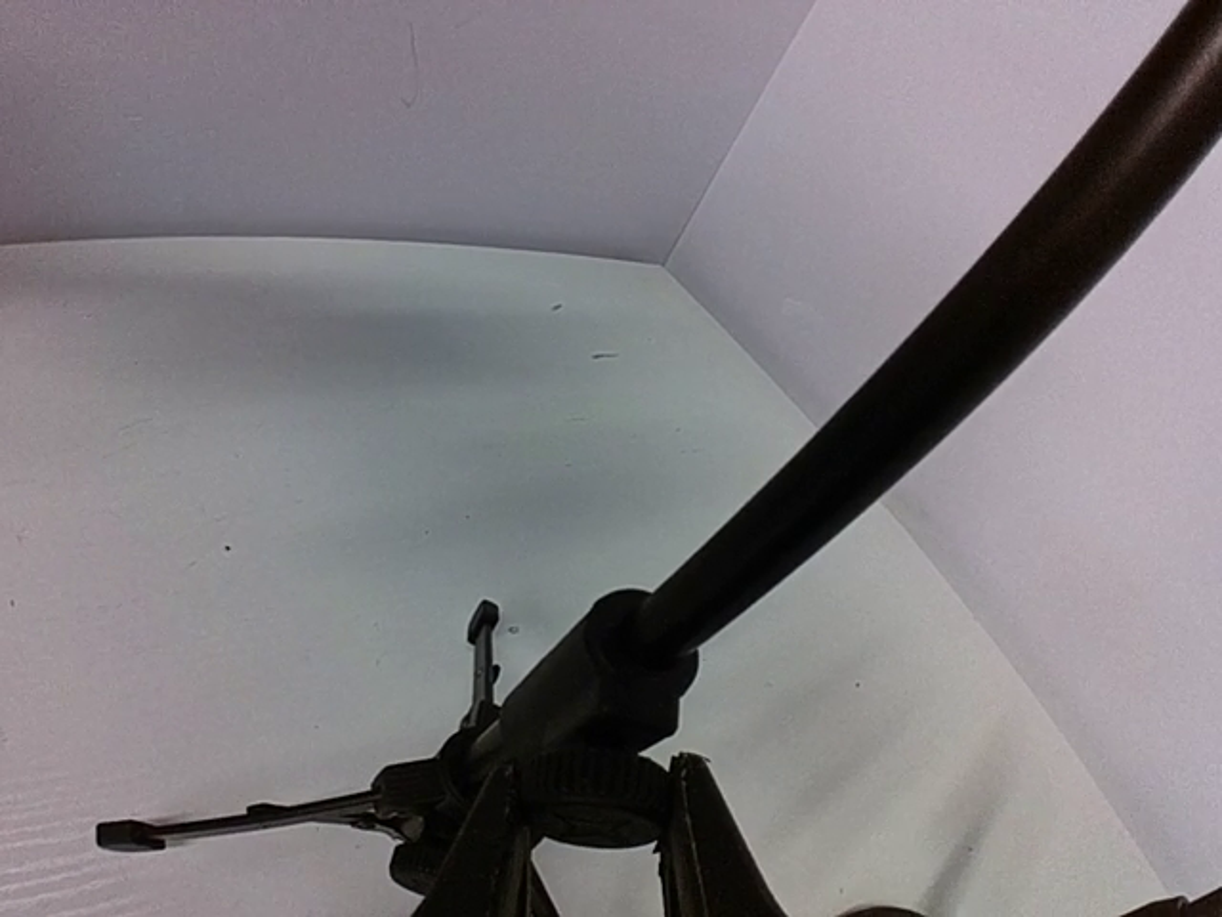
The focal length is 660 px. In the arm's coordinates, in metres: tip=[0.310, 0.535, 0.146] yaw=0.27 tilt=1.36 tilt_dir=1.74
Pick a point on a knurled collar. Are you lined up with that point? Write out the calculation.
Knurled collar: pixel (596, 793)
Where the gripper would land, going straight down: (593, 794)
Error right in the picture ≈ -0.004 m
Error up in the picture ≈ -0.005 m
Picture right, in the arm's axes = (cos(yaw), sin(yaw)) = (cos(0.27), sin(0.27)) = (0.964, 0.267)
Picture up, in the arm's axes = (-sin(yaw), cos(yaw)) = (-0.267, 0.964)
Move = error right × picture right + error up × picture up = -0.004 × (0.964, 0.267) + (-0.005) × (-0.267, 0.964) = (-0.003, -0.006) m
Goal = tip + move = (0.310, 0.535) + (-0.003, -0.006) = (0.307, 0.529) m
Distance to move = √((-0.003)² + (-0.006)²) = 0.007 m
Lined up (within 0.02 m)? 0.007 < 0.02, so yes
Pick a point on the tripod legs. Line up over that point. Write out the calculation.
Tripod legs: pixel (230, 826)
Where the gripper would land, going straight down: (593, 794)
Error right in the picture ≈ -0.069 m
Error up in the picture ≈ 0.018 m (measured in the arm's xy plane; from this camera angle, the point appears below the landing spot)
Picture right, in the arm's axes = (cos(yaw), sin(yaw)) = (cos(0.27), sin(0.27)) = (0.964, 0.267)
Picture up, in the arm's axes = (-sin(yaw), cos(yaw)) = (-0.267, 0.964)
Move = error right × picture right + error up × picture up = -0.069 × (0.964, 0.267) + 0.018 × (-0.267, 0.964) = (-0.071, -0.001) m
Goal = tip + move = (0.310, 0.535) + (-0.071, -0.001) = (0.239, 0.534) m
Distance to move = √((-0.071)² + (-0.001)²) = 0.071 m
Already lined up (within 0.02 m)? 0.071 ≥ 0.02, so no
